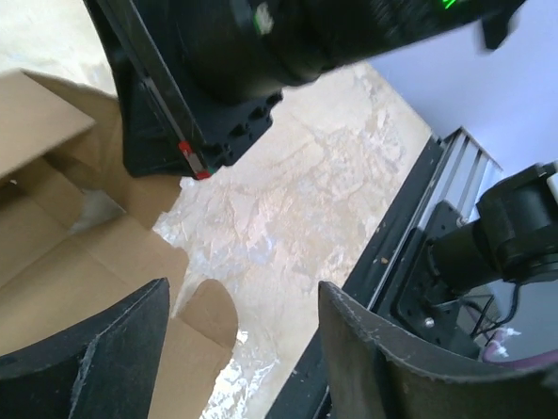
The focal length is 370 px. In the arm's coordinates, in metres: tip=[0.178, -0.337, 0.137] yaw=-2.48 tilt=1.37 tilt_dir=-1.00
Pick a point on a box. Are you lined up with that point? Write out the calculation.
Box: pixel (56, 240)
Where the gripper would land, going straight down: (170, 347)
Offset right in the image ≈ -0.084 m
Offset up in the image ≈ 0.062 m
Image right, in the arm's axes = (cos(yaw), sin(yaw)) = (cos(-2.48), sin(-2.48)) = (-0.789, -0.614)
Image up, in the arm's axes = (-sin(yaw), cos(yaw)) = (0.614, -0.789)
Move = offset right × image right + offset up × image up = -0.084 × (-0.789, -0.614) + 0.062 × (0.614, -0.789) = (0.104, 0.003) m
Target = tip + move = (0.178, -0.337) + (0.104, 0.003) = (0.282, -0.334) m
Distance to move = √(0.104² + 0.003²) = 0.104 m
Lined up (within 0.02 m)? 0.104 ≥ 0.02, so no
